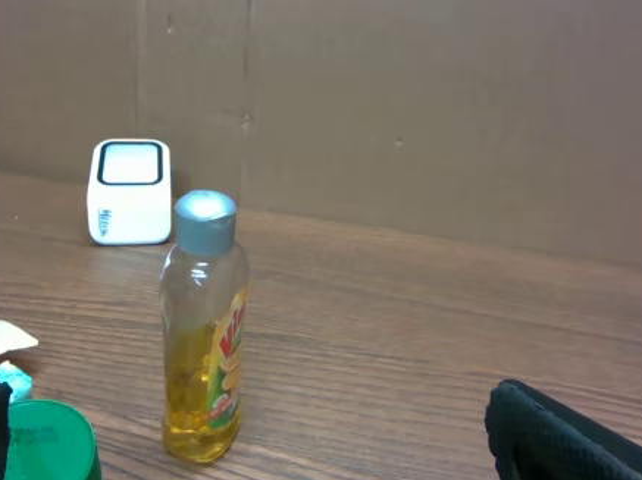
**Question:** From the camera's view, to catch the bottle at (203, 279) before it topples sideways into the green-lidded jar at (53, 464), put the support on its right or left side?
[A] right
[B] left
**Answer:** [B] left

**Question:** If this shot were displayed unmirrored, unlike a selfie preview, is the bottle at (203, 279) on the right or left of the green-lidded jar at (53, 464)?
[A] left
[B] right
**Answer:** [B] right

